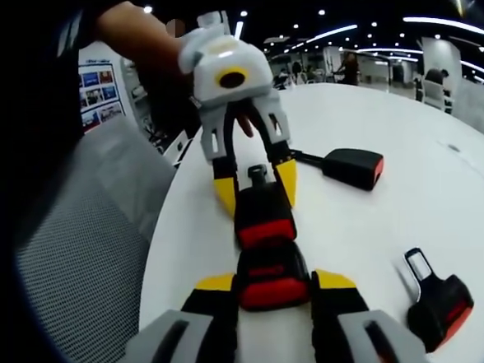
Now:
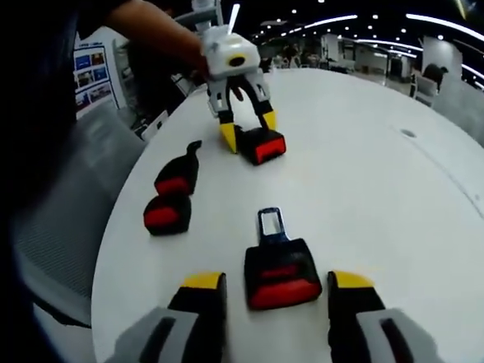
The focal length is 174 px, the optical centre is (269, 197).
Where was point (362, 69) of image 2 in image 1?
[365, 79]
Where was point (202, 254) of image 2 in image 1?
hidden
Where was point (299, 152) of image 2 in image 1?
[390, 177]
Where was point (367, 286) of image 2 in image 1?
on the gripper
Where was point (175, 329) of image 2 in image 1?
on the gripper
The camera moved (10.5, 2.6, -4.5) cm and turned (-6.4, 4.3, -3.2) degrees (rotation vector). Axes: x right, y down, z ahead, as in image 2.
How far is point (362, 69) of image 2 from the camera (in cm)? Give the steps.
Match in image 1: (365, 79)
Lens distortion: too large to triangulate
Depth ~ 387.2 cm
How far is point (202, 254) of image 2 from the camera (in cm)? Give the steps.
Match in image 1: hidden, so can't triangulate
Depth ~ 14.6 cm
